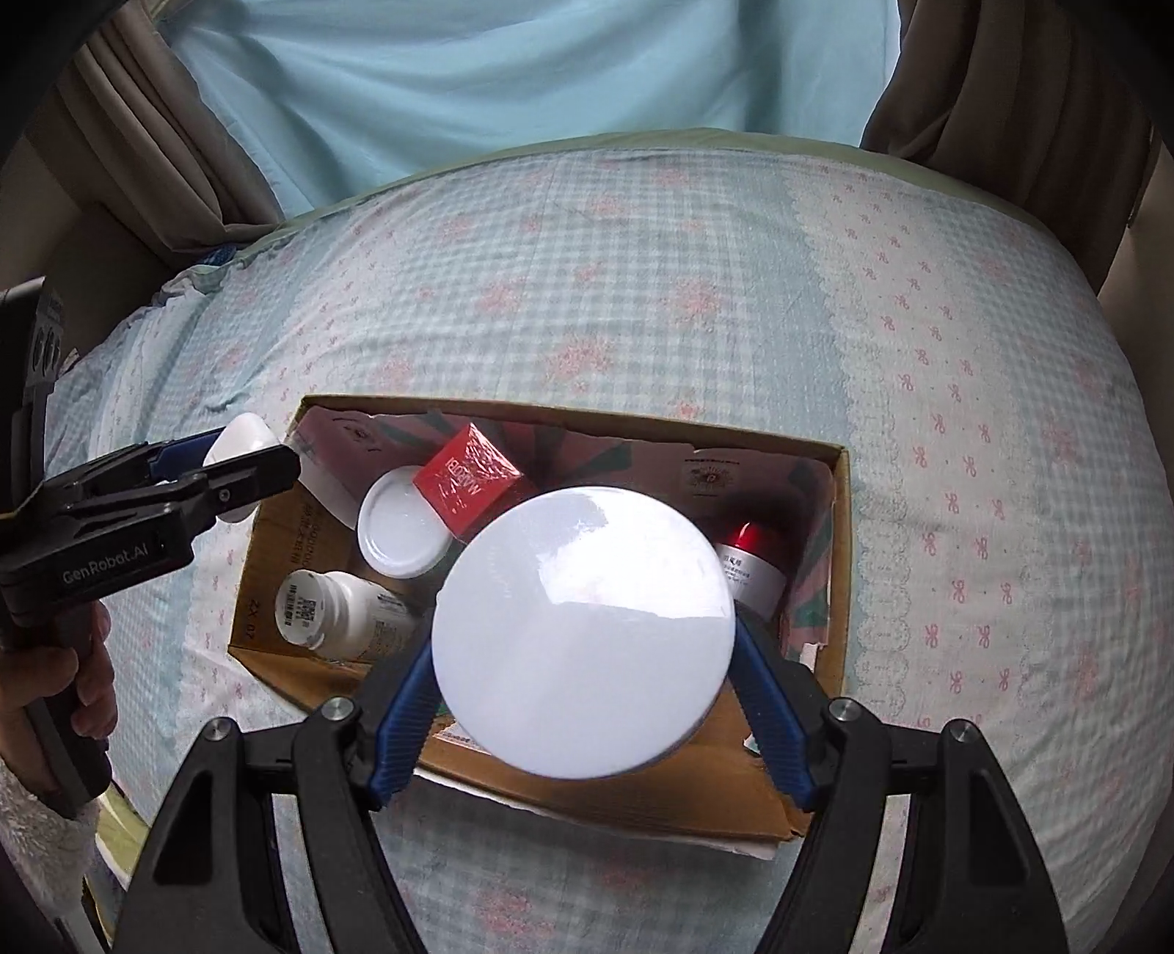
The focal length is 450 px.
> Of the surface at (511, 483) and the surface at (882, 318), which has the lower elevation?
surface at (882, 318)
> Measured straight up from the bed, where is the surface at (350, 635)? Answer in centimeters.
8.9
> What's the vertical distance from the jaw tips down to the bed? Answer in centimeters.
13.4
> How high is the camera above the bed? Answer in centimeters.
26.6
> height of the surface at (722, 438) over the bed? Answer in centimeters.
8.9
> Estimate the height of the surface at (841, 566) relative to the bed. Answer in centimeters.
9.3
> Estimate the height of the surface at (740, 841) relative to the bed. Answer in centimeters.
9.2
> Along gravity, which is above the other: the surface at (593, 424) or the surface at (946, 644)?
surface at (593, 424)
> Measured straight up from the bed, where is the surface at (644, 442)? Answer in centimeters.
8.6
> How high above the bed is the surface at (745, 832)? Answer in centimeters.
9.7
